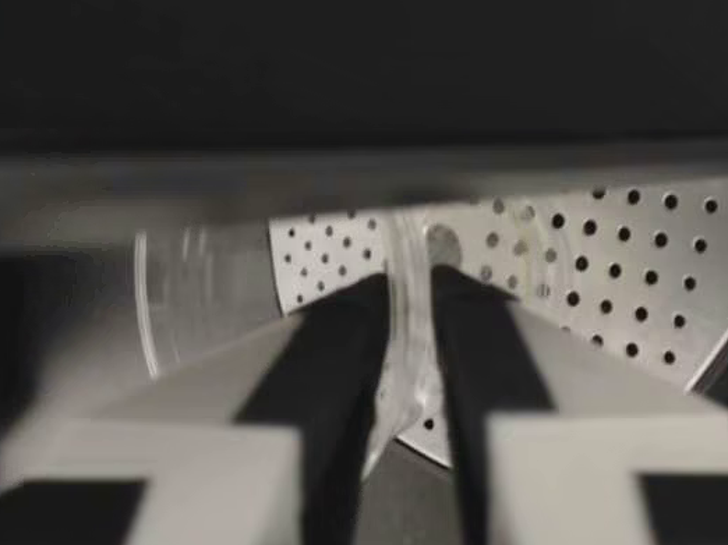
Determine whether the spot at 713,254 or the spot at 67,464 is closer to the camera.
Should be the spot at 67,464.

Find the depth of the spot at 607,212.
Its depth is about 8 in.

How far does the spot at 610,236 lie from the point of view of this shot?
Depth: 8 in.

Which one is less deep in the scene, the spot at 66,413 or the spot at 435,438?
The spot at 435,438 sits closer.

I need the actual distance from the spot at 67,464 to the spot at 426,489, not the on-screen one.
Just about 9 in.

